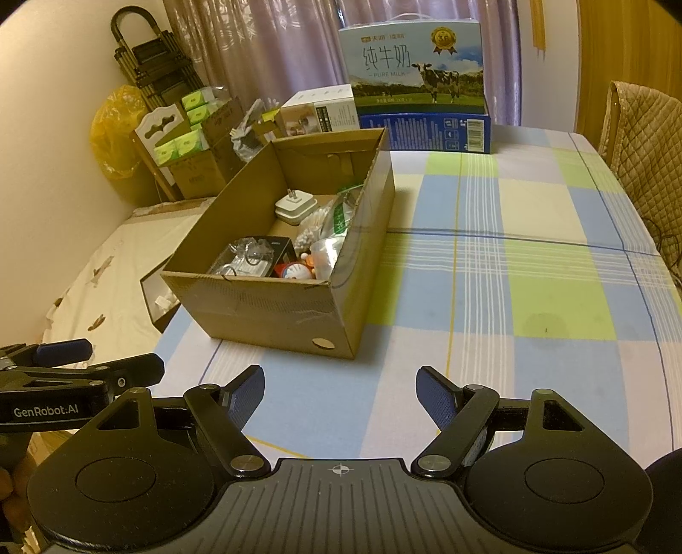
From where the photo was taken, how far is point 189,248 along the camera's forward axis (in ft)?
1.22

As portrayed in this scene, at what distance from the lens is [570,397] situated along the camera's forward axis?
0.864 feet

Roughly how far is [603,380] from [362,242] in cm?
32.7

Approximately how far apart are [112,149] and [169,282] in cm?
142.9

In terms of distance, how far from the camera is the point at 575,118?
1.909 ft

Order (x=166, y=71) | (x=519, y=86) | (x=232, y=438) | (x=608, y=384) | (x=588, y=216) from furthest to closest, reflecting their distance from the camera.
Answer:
(x=166, y=71) → (x=519, y=86) → (x=588, y=216) → (x=608, y=384) → (x=232, y=438)

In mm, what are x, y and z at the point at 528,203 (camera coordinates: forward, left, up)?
(468, -326, 159)

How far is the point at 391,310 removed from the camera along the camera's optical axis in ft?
1.29

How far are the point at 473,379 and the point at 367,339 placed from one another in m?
0.13

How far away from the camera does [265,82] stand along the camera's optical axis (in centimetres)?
154.0

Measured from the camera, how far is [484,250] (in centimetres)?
42.4

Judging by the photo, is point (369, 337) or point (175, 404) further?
point (369, 337)

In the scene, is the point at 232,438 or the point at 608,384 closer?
the point at 232,438

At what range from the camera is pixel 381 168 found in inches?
16.57

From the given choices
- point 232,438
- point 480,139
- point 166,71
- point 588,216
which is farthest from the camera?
point 166,71

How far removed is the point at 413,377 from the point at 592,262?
0.33 m

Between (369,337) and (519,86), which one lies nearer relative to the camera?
(369,337)

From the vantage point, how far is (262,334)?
36.1 cm

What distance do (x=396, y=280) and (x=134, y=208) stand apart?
1740 mm

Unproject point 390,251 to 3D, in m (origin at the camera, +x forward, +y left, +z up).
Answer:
(0.464, -0.073, 0.064)

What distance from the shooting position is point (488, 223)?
0.46 meters

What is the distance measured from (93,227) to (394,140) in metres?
1.58

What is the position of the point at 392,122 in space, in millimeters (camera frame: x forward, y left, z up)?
(607, -111, 367)
